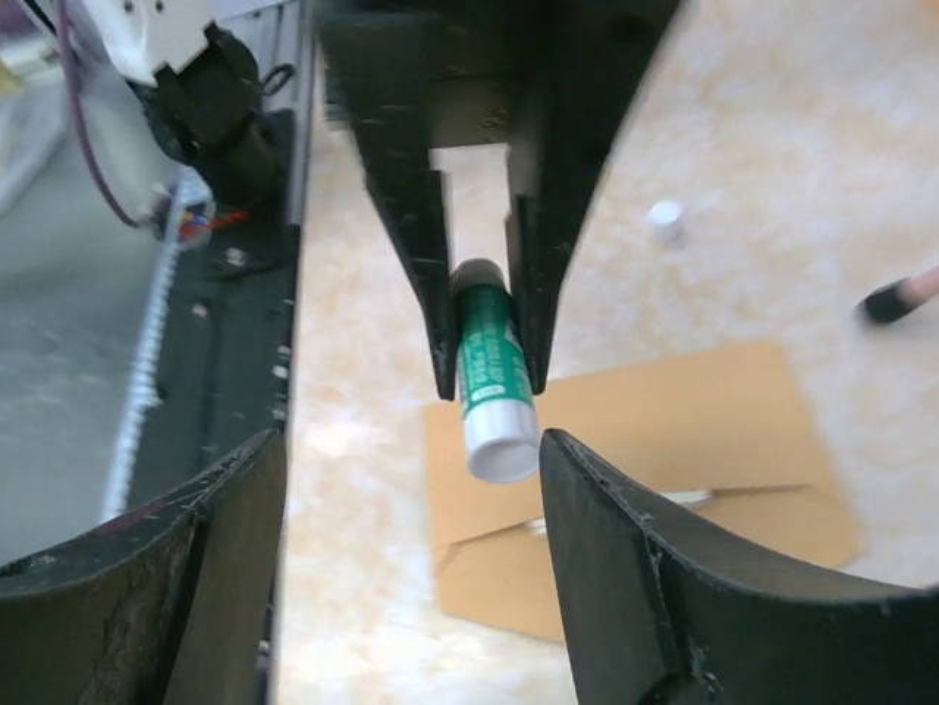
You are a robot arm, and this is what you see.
(1) Euclidean distance, fingertips → the glue stick seen at (496, 395)? (in inches)
Solution: About 1.0 in
(2) Which way is the brown kraft-paper envelope, left or right of the gripper jaws?
Solution: Right
(3) How much does the wrist need to advance for the fingertips to be even with the brown kraft-paper envelope? (in inches)
Solution: About 5.0 in
